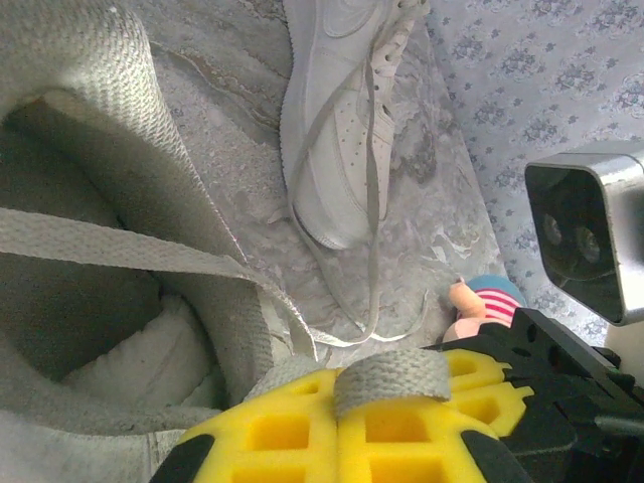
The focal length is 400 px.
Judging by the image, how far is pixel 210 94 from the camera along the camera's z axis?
0.249 m

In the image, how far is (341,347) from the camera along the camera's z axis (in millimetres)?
290

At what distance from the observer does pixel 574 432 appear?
9.1 cm

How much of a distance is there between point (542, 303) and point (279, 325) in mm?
720

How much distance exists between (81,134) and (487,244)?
59.1cm

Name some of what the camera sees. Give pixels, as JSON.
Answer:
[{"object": "flat lace", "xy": [392, 375]}]

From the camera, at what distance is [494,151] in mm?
681

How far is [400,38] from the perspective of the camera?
0.900 ft

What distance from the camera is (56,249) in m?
0.076

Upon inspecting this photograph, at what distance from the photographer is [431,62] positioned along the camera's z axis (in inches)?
23.23

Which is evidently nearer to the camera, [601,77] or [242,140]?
[242,140]

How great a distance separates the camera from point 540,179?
11.9 cm

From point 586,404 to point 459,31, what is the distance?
2.317 ft

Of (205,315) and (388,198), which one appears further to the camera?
(388,198)

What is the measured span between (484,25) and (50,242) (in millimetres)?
735

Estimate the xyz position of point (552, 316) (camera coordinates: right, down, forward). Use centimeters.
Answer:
(40.3, 13.3, 69.9)

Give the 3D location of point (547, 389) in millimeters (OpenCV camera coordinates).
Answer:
(60, 40, 106)

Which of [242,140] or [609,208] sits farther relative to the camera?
[242,140]
